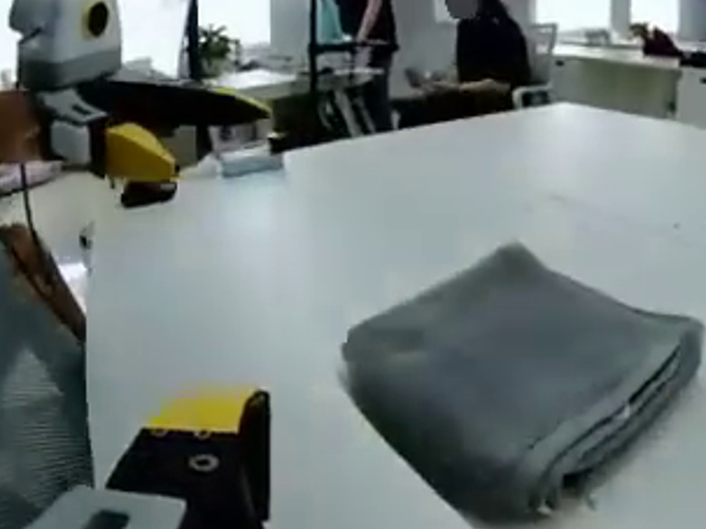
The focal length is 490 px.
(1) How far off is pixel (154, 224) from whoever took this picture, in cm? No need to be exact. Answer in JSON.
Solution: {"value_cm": 66}
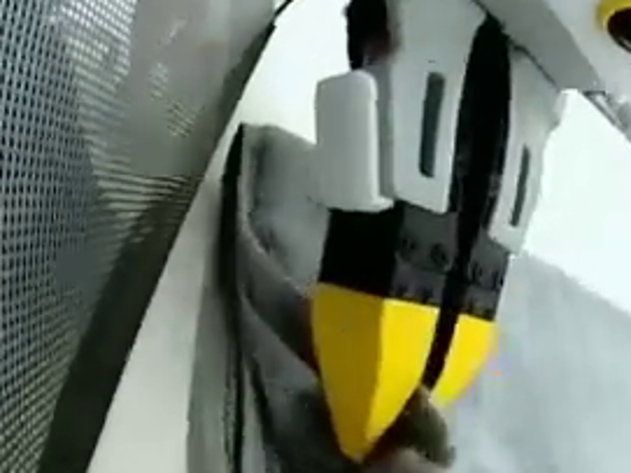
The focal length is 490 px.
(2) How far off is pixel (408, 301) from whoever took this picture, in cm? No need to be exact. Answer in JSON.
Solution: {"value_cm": 11}
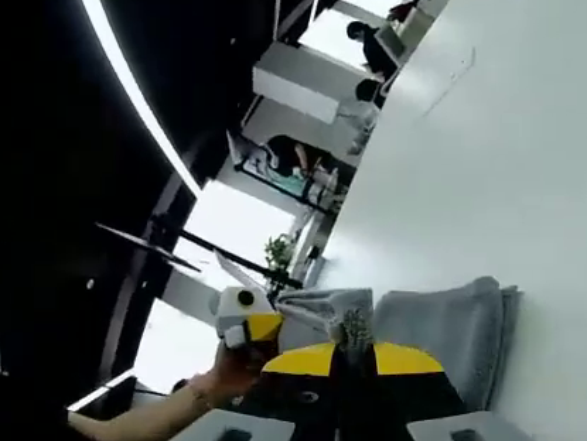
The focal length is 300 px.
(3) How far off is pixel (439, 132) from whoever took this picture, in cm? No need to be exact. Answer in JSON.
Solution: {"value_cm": 38}
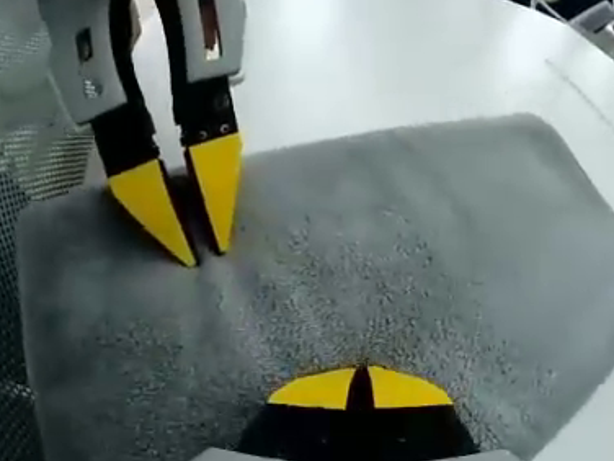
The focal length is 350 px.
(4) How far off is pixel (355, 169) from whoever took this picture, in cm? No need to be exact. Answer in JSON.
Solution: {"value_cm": 18}
